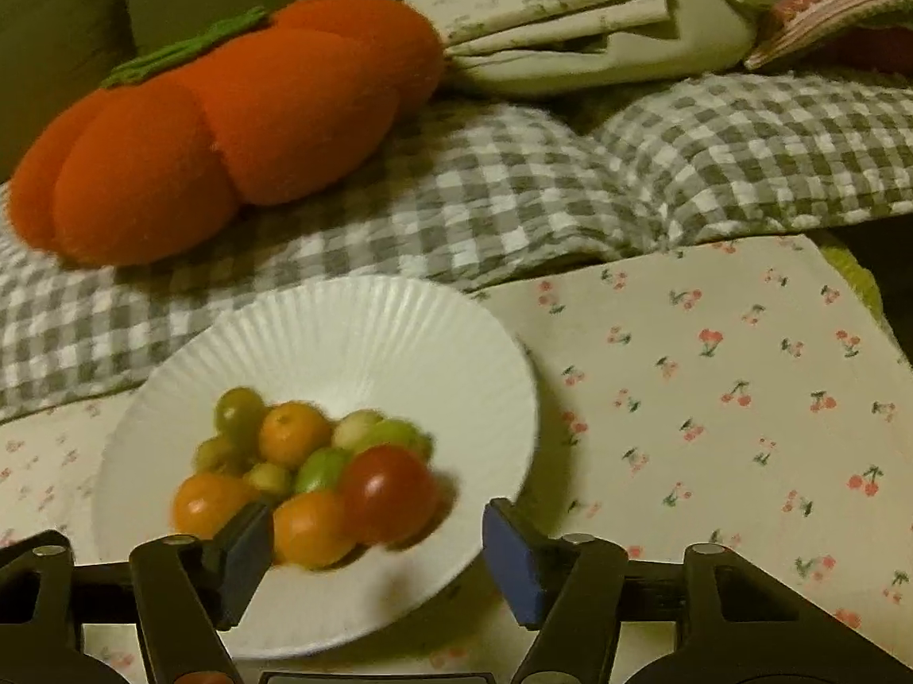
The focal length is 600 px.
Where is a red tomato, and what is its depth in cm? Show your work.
Position in the image: (388, 493)
Edge pixels: (374, 446), (407, 544)
Span in the image = sqrt((407 - 374)**2 + (544 - 446)**2) = 103 px
True span ~ 3.9 cm
Depth = focal length * true span / span in the image = 600 * 3.9 / 103 = 22.7 cm
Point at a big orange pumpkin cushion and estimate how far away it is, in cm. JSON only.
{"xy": [236, 123], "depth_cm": 32.2}
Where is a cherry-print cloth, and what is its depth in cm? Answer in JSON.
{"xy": [759, 394], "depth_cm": 23.8}
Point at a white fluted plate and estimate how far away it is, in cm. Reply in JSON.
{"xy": [378, 330], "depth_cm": 31.1}
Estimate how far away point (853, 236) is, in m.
0.310
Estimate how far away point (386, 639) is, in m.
0.216
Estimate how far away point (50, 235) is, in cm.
36.9
